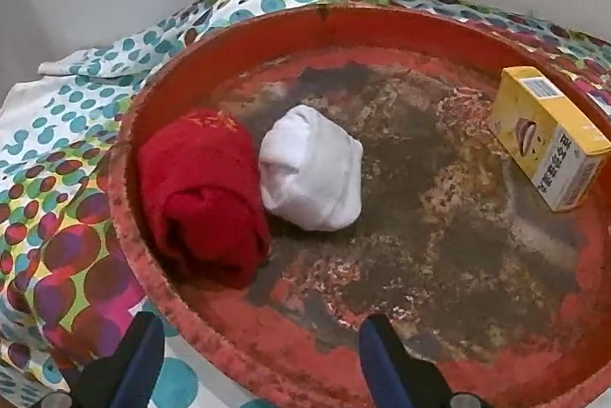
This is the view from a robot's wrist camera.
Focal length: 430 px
### Someone meant to say 'the left one' of the red sock roll at pixel column 201, row 205 and the white sock roll at pixel column 313, row 179, as the camera sees them, but said 'the right one' by mistake. Which did they intend, the white sock roll at pixel column 313, row 179 or the red sock roll at pixel column 201, row 205?
1. the white sock roll 2. the red sock roll
2

### If a zoomed-in crop is centered on the red sock roll at pixel column 201, row 205 and I want it on the white sock roll at pixel column 313, row 179 instead, which way do I slide the crop, left or right?
1. left 2. right
2

### Which side of the yellow box at pixel column 551, row 137 would you tap to send it toward the middle of the picture, left or right?
1. left 2. right
2

### After the wrist spins the camera 360 degrees about its viewing axis, where does the yellow box at pixel column 551, row 137 appear, right or left?
1. right 2. left
1

